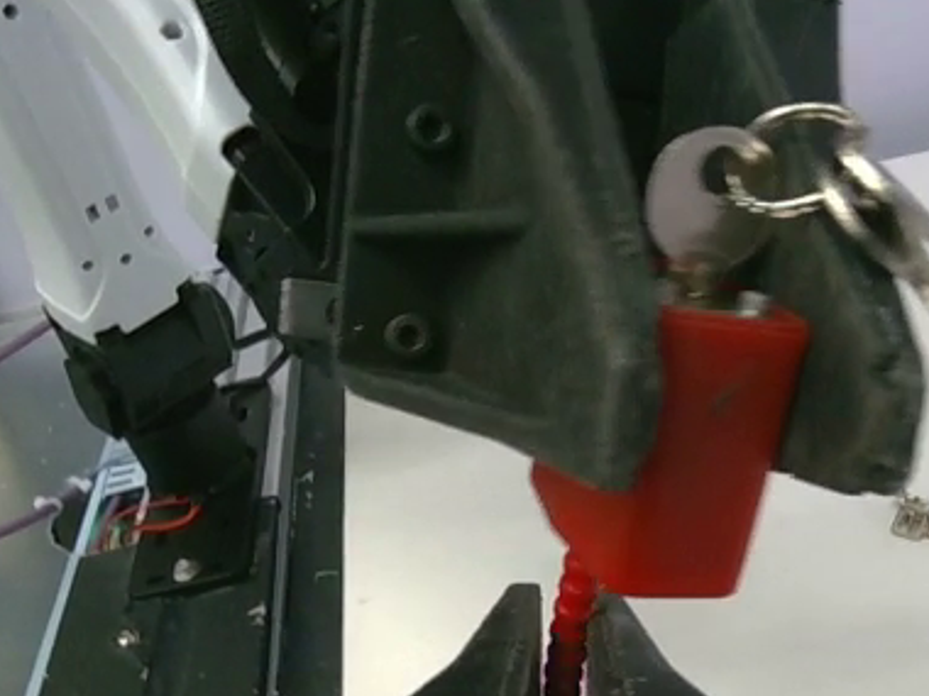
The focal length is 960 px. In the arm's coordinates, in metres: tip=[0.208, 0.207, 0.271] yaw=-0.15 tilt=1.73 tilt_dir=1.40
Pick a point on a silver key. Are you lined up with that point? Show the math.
Silver key: pixel (702, 233)
Spot straight below the gripper: (564, 606)
Gap right in the image ≈ 0.023 m
Gap up in the image ≈ -0.013 m (as if seen from straight overhead; perspective puts the point's pixel above the landing spot)
Image right, in the arm's axes = (cos(yaw), sin(yaw)) = (cos(-0.15), sin(-0.15)) = (0.989, -0.149)
Image up, in the arm's axes = (-sin(yaw), cos(yaw)) = (0.149, 0.989)
Move = gap right × image right + gap up × image up = 0.023 × (0.989, -0.149) + (-0.013) × (0.149, 0.989) = (0.021, -0.016) m
New position = tip + move = (0.208, 0.207) + (0.021, -0.016) = (0.229, 0.191) m
Length of the move = √(0.021² + (-0.016)²) = 0.026 m
Lined up (within 0.02 m)? 0.026 ≥ 0.02, so no
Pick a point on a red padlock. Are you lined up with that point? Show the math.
Red padlock: pixel (666, 538)
Spot straight below the gripper: (564, 606)
Gap right in the image ≈ 0.017 m
Gap up in the image ≈ -0.036 m (as if seen from straight overhead; perspective puts the point's pixel above the landing spot)
Image right, in the arm's axes = (cos(yaw), sin(yaw)) = (cos(-0.15), sin(-0.15)) = (0.989, -0.149)
Image up, in the arm's axes = (-sin(yaw), cos(yaw)) = (0.149, 0.989)
Move = gap right × image right + gap up × image up = 0.017 × (0.989, -0.149) + (-0.036) × (0.149, 0.989) = (0.011, -0.038) m
New position = tip + move = (0.208, 0.207) + (0.011, -0.038) = (0.219, 0.169) m
Length of the move = √(0.011² + (-0.038)²) = 0.040 m
Lined up (within 0.02 m)? 0.040 ≥ 0.02, so no
